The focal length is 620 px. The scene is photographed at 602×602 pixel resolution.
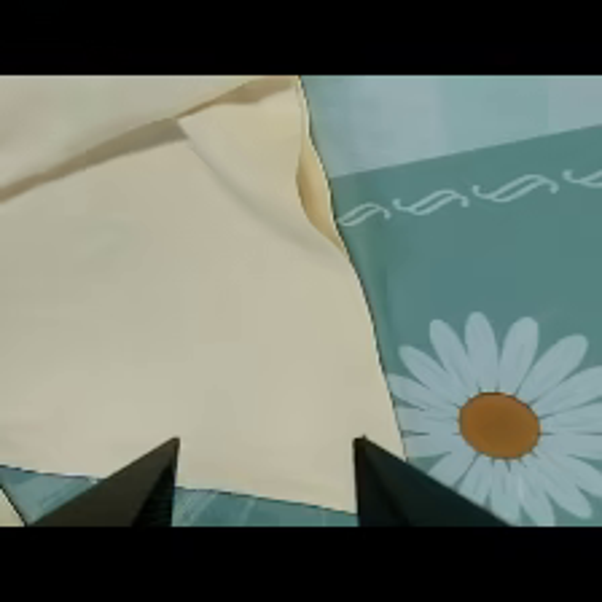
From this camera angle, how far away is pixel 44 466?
0.498 m

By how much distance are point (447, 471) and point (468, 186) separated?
6.02 inches

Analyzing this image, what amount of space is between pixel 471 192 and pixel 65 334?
0.948ft

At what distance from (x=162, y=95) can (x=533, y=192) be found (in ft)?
0.605

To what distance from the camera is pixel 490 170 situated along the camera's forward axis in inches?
10.17

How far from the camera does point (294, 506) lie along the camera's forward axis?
0.398 m

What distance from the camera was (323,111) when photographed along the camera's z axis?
0.280 metres

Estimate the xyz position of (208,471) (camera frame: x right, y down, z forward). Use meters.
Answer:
(-0.037, 0.094, 0.425)

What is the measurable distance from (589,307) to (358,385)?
0.119 metres

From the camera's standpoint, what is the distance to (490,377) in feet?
0.974

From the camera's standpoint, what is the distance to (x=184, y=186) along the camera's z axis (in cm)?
33.4

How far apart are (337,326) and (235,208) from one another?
0.271ft

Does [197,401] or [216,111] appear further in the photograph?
[197,401]

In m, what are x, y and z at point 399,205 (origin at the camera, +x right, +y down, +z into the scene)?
(0.063, -0.060, 0.282)

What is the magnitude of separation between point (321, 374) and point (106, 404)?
0.179 m

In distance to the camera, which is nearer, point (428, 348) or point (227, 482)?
point (428, 348)

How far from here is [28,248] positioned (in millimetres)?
413

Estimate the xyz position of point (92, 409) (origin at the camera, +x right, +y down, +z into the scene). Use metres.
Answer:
(-0.125, 0.055, 0.456)

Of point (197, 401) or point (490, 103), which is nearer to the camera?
point (490, 103)

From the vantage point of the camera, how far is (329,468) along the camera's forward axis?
1.219 ft

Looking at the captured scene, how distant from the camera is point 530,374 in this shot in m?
0.287
